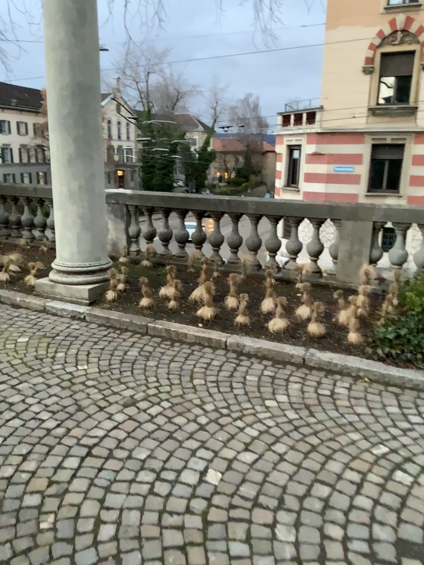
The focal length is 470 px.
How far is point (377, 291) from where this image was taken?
4.49 metres

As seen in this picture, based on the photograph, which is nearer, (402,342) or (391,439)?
(391,439)

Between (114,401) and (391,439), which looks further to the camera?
(114,401)

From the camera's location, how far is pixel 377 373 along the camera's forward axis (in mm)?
3545

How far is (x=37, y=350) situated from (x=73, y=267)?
135cm

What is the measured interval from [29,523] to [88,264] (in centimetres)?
321

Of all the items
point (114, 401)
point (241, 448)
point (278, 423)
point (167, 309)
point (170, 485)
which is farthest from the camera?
point (167, 309)

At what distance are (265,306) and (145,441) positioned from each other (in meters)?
2.19

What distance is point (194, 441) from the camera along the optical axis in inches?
105

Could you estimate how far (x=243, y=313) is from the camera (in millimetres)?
4438

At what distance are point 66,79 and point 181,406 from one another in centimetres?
334

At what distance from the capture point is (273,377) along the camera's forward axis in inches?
137

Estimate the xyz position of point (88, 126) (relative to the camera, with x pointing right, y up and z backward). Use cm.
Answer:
(-122, 150, -465)

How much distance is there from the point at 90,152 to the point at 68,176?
34cm

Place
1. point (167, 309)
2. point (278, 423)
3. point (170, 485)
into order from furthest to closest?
point (167, 309) > point (278, 423) > point (170, 485)

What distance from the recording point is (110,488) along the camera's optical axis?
7.46 ft

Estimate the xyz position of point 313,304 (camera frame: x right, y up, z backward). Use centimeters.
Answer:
(99, -27, -449)

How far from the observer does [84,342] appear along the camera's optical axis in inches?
159

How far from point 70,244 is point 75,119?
128 centimetres

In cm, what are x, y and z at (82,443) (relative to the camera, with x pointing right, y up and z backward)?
(-73, -94, -262)

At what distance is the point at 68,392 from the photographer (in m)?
3.17

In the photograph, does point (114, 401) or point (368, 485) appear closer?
point (368, 485)

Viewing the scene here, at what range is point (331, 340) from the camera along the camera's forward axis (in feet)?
12.8
